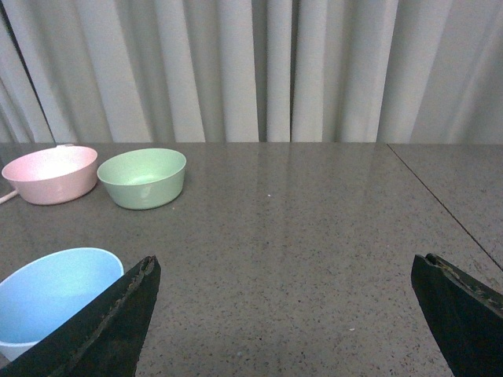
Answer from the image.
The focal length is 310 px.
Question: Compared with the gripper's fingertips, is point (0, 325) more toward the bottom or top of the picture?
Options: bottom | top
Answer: bottom

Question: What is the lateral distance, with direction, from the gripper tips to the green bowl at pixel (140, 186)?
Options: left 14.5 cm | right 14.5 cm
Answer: left 14.5 cm

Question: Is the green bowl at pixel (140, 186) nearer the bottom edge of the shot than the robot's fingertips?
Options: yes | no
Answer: no

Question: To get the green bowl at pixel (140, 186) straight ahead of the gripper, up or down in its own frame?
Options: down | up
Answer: down

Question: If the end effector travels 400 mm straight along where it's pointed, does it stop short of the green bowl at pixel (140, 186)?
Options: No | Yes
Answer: No

